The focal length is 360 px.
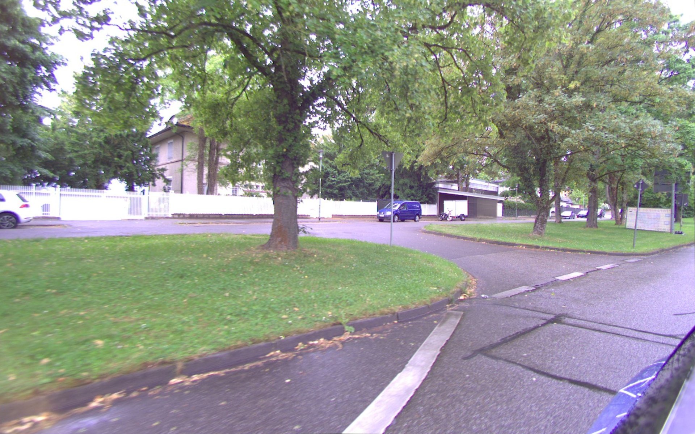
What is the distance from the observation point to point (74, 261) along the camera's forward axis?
6.54 metres

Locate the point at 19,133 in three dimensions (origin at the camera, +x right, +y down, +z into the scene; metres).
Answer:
(-16.14, -3.83, 17.94)

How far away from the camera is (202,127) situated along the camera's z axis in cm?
1194

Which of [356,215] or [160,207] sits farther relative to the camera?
[356,215]

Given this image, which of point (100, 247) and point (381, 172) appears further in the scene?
point (381, 172)

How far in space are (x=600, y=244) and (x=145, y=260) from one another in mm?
17798

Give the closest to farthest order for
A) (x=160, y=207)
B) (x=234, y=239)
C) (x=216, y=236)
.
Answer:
(x=234, y=239) → (x=216, y=236) → (x=160, y=207)

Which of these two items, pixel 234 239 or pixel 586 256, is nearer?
pixel 234 239

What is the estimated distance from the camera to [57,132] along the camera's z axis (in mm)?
27497

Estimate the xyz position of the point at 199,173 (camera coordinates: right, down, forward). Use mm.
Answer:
(-9845, -2585, 24670)

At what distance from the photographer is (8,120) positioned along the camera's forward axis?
661 inches

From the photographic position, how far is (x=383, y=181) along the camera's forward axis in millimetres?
40680

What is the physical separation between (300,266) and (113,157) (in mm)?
23855

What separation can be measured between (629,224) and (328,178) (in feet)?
84.5

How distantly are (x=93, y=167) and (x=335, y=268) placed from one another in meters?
26.8

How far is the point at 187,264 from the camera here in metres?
6.83

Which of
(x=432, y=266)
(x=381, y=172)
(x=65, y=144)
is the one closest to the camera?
(x=432, y=266)

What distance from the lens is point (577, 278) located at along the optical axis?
854cm

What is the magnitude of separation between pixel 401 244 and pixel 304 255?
4.34 meters

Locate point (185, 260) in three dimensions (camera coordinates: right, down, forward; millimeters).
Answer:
(-3130, 913, 7129)

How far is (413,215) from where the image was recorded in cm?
3133

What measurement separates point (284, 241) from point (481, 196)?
5026 cm

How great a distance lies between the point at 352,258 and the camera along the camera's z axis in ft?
29.3
